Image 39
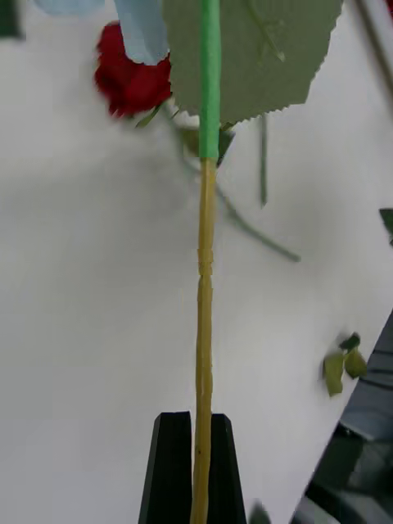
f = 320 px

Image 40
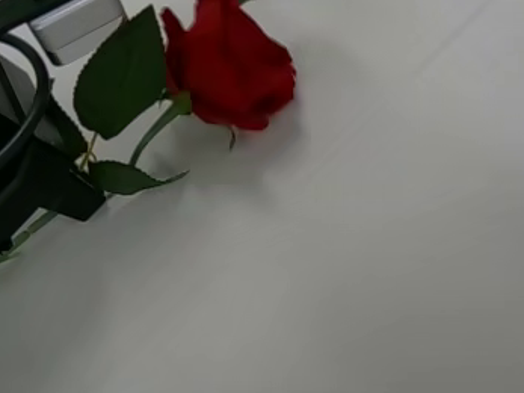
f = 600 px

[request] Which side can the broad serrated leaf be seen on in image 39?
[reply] right
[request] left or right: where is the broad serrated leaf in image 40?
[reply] left
